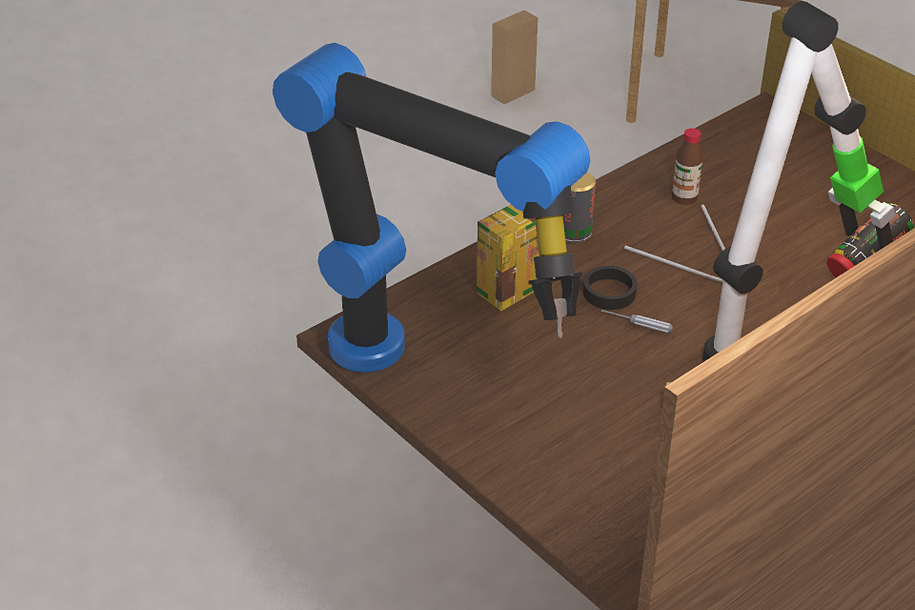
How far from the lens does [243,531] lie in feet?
10.098

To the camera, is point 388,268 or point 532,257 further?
point 532,257

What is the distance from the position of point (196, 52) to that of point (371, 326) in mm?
2358

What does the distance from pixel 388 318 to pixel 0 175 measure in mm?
1942

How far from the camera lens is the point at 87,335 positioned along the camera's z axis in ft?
11.626

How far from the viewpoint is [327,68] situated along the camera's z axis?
2177 millimetres

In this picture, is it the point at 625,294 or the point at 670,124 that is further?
the point at 670,124

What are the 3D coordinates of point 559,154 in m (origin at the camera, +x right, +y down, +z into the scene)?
(0.143, -0.212, 2.119)

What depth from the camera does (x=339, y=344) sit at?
245.2 centimetres

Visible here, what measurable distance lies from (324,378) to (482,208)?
2.482 ft

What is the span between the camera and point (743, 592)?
2.185m

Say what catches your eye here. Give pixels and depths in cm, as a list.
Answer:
- bottle [688,169]: 275.7 cm
- screwdriver [646,322]: 252.8 cm

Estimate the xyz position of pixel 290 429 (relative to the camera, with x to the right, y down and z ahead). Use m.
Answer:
(-0.369, 0.274, 3.305)

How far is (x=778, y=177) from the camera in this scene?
2.238 meters

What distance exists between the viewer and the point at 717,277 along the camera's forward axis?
103.62 inches

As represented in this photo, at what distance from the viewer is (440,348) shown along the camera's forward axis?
2498 millimetres

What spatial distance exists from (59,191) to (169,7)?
1011 mm
